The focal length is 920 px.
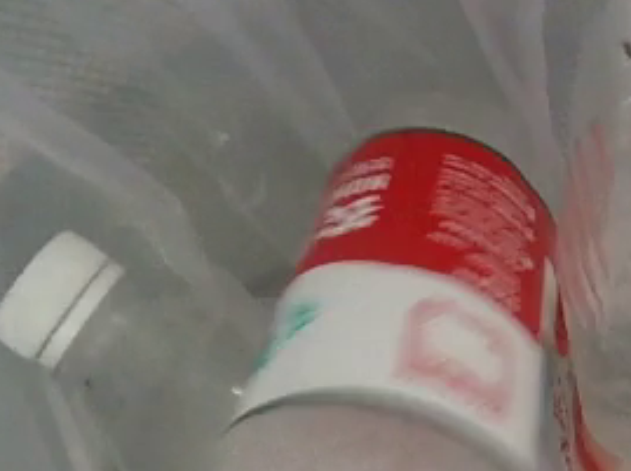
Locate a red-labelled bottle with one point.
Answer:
[421, 352]

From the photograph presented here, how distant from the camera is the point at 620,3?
0.530 feet

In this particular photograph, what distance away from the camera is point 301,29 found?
8.40 inches

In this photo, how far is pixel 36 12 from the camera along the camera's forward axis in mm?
195

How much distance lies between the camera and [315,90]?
22.6 cm

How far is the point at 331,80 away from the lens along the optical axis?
0.734 ft

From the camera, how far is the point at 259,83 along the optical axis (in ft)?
0.735
